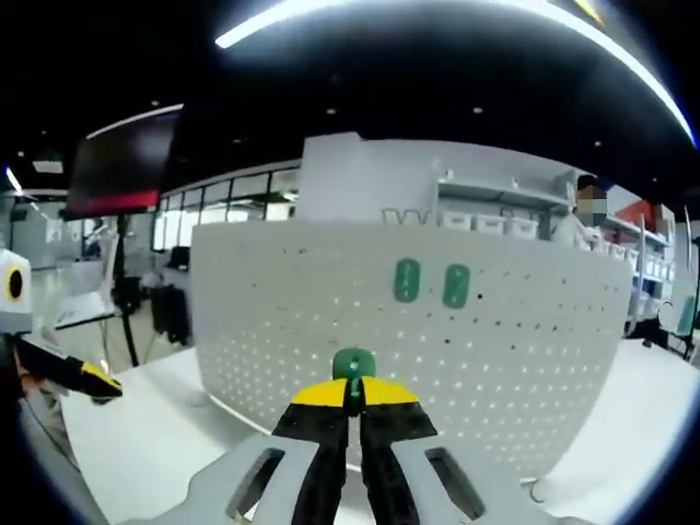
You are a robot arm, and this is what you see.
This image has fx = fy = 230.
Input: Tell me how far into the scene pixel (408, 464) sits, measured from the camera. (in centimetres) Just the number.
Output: 4.4
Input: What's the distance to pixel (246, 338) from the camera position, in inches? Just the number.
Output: 12.6
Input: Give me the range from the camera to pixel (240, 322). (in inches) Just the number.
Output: 12.7
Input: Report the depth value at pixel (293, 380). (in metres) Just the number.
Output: 0.293
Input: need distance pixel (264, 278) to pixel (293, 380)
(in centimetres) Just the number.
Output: 14.9
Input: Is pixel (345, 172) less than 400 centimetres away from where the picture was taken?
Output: yes
